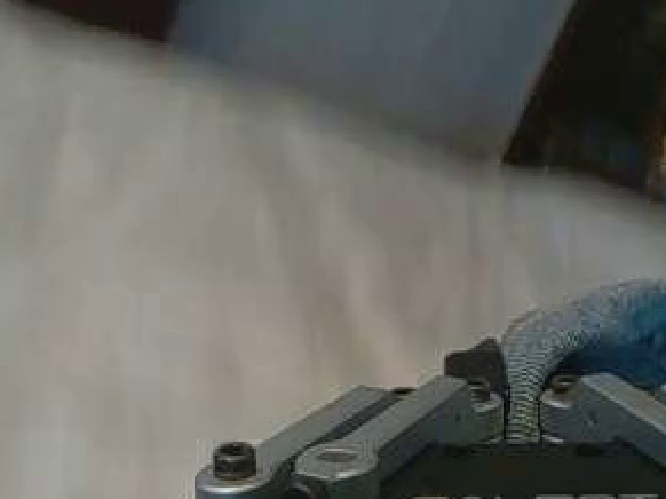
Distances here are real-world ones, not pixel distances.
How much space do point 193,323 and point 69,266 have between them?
11.2 centimetres

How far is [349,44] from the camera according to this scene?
3.483m

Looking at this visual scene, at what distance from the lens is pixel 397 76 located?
3.590 metres

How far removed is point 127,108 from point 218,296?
18.03 inches

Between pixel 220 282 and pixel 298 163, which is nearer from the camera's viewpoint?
pixel 220 282

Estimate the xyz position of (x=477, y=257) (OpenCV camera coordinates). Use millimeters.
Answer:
(198, 10, 1226)

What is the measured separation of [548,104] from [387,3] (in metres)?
0.794

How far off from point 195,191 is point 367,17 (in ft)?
8.495

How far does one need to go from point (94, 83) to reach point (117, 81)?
40 mm

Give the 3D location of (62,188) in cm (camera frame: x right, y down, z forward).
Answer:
(-25.7, -6.1, 90.9)

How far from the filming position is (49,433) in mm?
581

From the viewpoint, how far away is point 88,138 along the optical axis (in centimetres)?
104.9

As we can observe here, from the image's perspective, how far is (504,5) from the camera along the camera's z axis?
11.645 ft

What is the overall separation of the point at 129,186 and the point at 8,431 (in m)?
0.434

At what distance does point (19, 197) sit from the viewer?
2.800 ft

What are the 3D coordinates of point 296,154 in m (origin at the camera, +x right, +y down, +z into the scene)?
(-0.049, -0.135, 1.282)

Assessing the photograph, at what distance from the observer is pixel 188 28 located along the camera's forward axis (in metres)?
3.315

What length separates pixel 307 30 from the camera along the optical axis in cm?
341.9

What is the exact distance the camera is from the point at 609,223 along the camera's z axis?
4.968 ft
